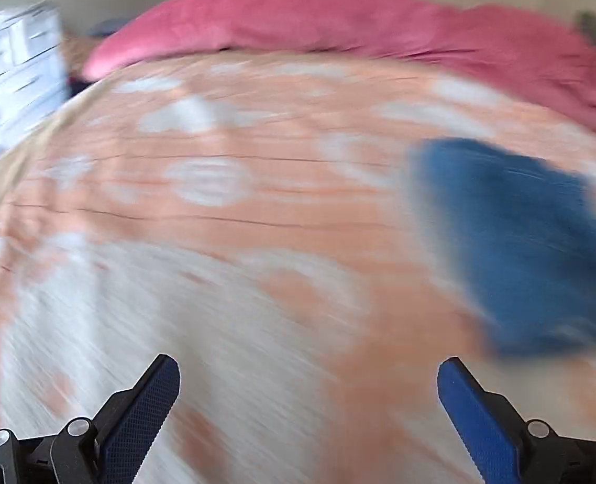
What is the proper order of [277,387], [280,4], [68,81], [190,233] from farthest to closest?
[68,81] → [280,4] → [190,233] → [277,387]

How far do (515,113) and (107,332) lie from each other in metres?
0.678

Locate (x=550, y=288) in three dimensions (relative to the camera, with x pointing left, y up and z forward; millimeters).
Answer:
(-135, -21, 132)

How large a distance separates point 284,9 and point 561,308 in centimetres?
79.0

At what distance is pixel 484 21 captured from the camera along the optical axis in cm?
66.4

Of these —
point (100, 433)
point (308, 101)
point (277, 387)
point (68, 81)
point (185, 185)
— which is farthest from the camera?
point (68, 81)

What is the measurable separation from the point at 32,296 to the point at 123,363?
10.2 cm

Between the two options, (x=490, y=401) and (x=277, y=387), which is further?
(x=277, y=387)

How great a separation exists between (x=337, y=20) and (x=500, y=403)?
31.96 inches

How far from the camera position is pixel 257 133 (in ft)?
1.060

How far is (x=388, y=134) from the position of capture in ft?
1.128

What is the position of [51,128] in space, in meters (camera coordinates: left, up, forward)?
(0.390, 0.191, 0.374)

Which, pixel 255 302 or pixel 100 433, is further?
pixel 255 302

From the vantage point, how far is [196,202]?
245 mm

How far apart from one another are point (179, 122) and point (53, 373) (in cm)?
30.2

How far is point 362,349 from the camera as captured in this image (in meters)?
0.159

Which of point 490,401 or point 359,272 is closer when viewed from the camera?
point 490,401

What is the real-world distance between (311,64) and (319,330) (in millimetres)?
536

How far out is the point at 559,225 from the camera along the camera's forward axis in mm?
176

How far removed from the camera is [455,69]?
655 millimetres

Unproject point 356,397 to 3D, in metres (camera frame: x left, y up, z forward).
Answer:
(-0.028, -0.075, 0.141)

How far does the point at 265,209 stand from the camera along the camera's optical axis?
0.240 meters

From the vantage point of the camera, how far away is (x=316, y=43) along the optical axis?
0.665 m
